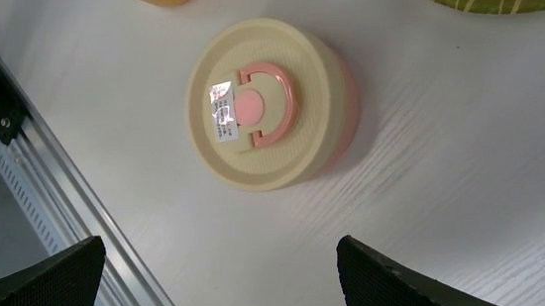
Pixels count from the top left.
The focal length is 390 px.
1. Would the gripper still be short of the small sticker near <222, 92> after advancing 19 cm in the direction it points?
no
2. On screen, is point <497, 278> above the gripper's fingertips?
no
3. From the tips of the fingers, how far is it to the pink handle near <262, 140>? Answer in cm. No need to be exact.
13
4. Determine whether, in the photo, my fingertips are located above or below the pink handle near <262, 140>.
below
